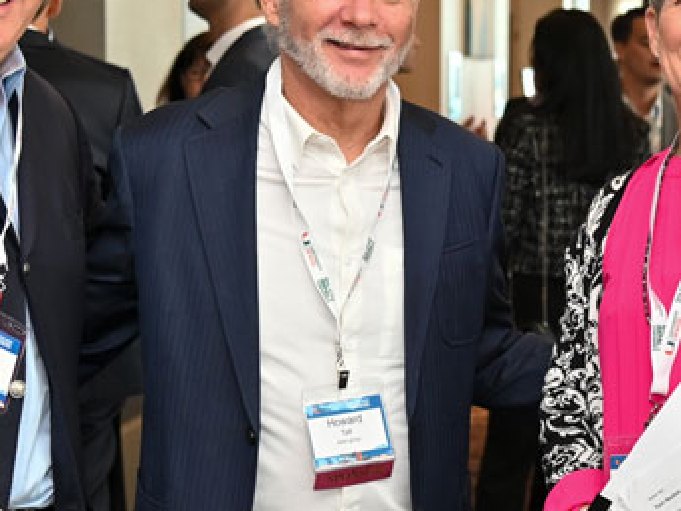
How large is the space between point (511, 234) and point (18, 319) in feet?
9.95

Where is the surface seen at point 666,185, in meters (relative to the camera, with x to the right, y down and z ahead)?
(0.47, -0.10, 2.03)

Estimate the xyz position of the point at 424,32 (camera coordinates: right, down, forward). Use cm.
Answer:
(51, -134, 869)

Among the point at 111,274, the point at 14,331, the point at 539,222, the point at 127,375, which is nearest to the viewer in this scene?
the point at 14,331

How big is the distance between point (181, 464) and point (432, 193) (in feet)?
1.79

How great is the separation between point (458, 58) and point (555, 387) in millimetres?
7460

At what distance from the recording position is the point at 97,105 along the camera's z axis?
3384mm

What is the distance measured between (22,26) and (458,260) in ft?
2.34

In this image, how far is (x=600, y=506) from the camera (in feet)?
6.32

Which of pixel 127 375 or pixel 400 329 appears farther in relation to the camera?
pixel 127 375

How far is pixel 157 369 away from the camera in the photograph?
2.10 m

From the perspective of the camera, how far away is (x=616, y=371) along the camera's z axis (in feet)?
6.44

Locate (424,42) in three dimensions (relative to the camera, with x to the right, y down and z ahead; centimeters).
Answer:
(51, -128, 870)

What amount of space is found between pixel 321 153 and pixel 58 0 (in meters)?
1.75

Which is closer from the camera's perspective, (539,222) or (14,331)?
(14,331)

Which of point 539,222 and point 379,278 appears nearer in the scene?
point 379,278

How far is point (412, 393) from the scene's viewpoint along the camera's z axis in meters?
2.12

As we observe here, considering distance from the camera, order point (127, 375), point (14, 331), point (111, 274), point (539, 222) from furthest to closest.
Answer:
1. point (539, 222)
2. point (127, 375)
3. point (111, 274)
4. point (14, 331)

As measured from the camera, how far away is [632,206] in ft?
6.69

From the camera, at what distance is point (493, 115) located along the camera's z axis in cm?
1176

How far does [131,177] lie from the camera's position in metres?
2.16

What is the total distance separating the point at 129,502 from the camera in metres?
5.03

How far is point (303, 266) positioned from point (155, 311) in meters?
0.22
